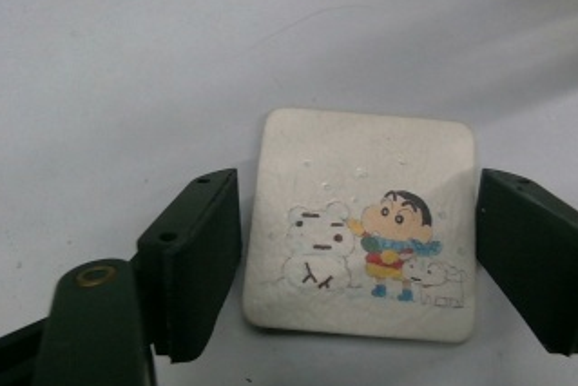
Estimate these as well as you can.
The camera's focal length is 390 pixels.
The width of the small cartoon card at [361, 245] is 50 mm.
